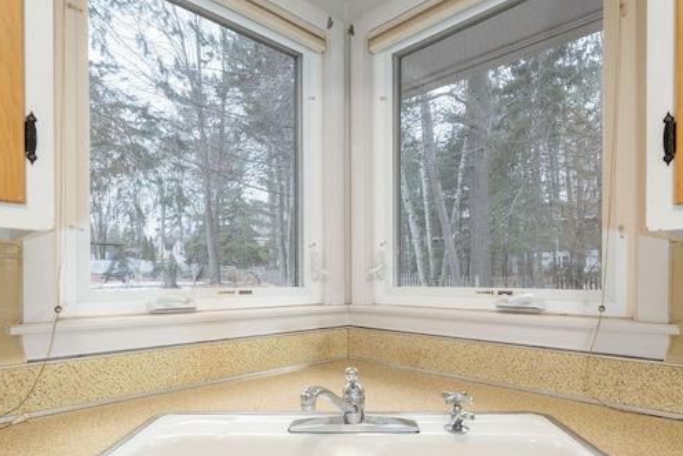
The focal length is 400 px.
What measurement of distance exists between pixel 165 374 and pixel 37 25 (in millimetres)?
872

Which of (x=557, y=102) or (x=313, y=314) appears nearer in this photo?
(x=557, y=102)

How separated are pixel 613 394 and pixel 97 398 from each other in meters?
1.30

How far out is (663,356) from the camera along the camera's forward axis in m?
0.91

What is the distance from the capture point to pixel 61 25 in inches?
42.4

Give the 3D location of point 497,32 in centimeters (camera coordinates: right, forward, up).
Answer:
(53, 138, 66)

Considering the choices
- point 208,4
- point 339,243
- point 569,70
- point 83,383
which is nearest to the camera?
point 83,383

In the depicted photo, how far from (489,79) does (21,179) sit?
132 centimetres

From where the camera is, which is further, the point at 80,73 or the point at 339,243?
the point at 339,243

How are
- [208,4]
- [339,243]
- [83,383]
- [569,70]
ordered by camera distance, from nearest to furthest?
[83,383] → [569,70] → [208,4] → [339,243]

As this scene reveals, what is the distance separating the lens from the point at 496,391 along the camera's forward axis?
1.12 metres

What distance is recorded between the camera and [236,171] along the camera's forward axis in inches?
57.7

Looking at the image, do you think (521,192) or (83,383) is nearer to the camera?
(83,383)

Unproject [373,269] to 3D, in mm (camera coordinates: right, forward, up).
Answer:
(132, 1610, -168)

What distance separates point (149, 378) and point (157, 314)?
0.17m

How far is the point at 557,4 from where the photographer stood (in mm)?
1243

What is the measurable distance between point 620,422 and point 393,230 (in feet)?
3.17

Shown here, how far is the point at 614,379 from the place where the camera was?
3.17 ft

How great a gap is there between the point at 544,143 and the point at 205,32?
1180 mm

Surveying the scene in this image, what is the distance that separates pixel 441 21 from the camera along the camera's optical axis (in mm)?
1483

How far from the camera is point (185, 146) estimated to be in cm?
134

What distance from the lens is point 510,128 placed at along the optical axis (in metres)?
1.31

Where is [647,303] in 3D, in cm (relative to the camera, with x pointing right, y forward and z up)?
(75, 95, -19)
